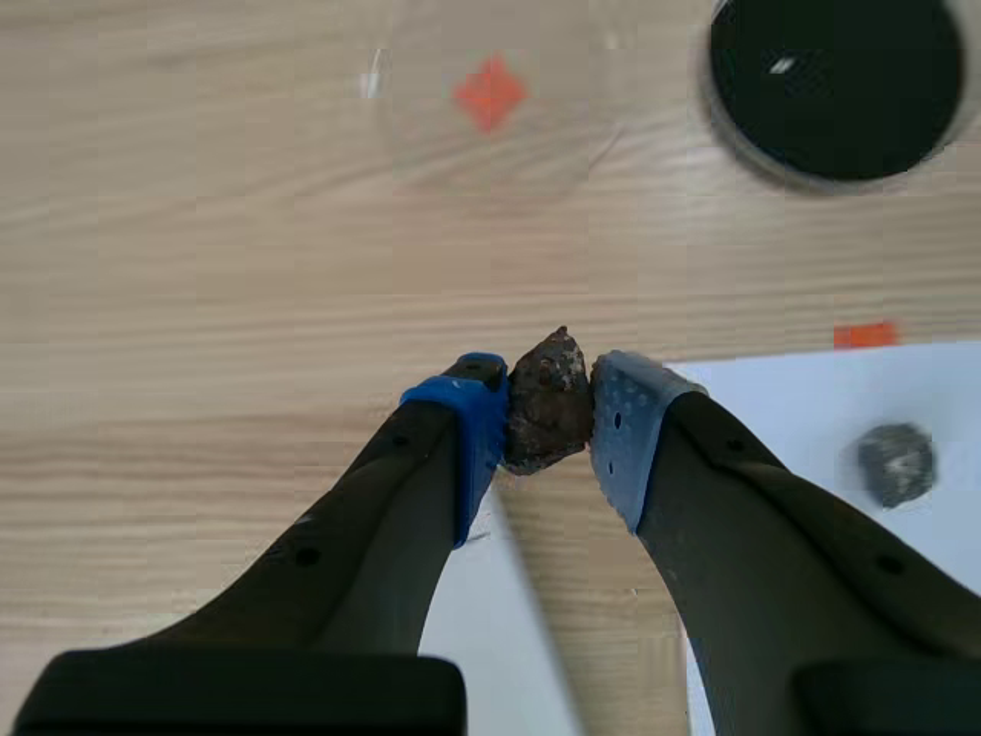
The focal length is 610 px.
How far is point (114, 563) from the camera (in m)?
0.22
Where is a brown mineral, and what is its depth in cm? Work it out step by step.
Pixel: (547, 402)
Edge pixels: (509, 398), (590, 404)
Apparent size = √((590 − 509)² + (404 − 398)²) = 81 px
True size ≈ 1.8 cm
Distance = focal length × true size ÷ apparent size = 610 × 1.8 ÷ 81 = 13.6 cm
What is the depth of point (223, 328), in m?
0.21
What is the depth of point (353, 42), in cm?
20.9
